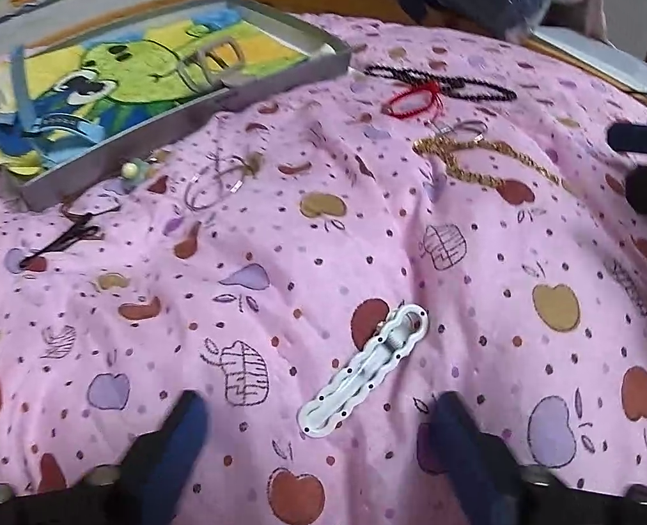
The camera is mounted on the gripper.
For the log: distance between the surface at (485, 410) and the surface at (218, 112)? Roughly is fine. -> ~30 centimeters
Which one is more distant from the lens: the surface at (104, 492) or the surface at (409, 103)? -> The surface at (409, 103) is further.
What distance separates the white hair clip from the camera? Roughly is fine. -> Its depth is about 13 centimeters.
